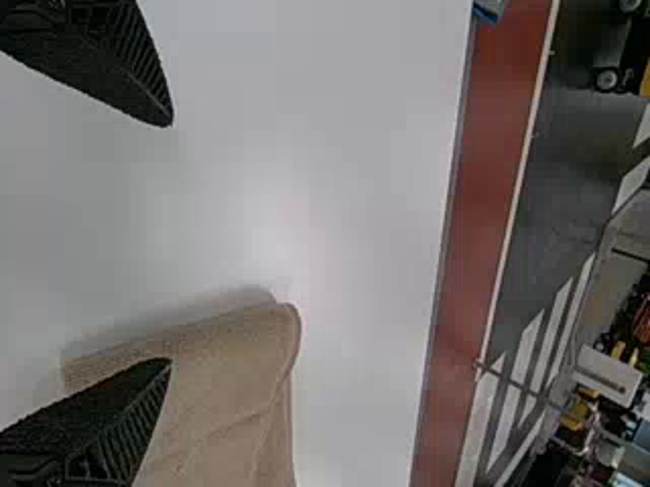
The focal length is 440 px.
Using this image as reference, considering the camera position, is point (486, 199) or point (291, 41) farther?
point (486, 199)

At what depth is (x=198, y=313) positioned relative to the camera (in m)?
0.33

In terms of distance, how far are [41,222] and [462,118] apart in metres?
2.17

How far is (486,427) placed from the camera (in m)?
4.40

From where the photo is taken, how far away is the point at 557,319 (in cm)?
505.6

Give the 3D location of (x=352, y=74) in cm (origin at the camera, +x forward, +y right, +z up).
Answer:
(35.9, 2.3, 13.9)

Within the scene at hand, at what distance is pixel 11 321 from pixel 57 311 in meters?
0.02

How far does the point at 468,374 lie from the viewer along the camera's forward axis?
345.9 cm

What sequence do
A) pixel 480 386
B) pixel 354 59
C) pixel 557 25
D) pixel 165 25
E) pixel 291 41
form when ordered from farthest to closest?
pixel 480 386
pixel 557 25
pixel 354 59
pixel 291 41
pixel 165 25

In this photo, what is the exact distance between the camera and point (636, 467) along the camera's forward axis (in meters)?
8.53

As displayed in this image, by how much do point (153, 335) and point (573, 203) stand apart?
14.716ft

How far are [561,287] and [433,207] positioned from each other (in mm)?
4890

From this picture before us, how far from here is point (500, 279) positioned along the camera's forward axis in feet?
10.66

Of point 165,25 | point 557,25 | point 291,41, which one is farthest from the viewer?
point 557,25

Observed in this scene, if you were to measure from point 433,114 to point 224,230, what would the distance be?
0.27m

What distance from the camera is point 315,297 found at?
0.42 metres

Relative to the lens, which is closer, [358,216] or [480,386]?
[358,216]

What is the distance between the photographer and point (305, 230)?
38.2 cm

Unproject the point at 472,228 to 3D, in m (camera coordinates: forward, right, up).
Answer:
(2.644, 0.903, 0.093)

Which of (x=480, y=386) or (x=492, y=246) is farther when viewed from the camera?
(x=480, y=386)

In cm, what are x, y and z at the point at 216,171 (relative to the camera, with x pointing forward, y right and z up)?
(30.0, -7.3, 4.9)

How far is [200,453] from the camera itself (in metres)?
0.36

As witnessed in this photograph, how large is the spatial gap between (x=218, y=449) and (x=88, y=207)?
9.24 inches
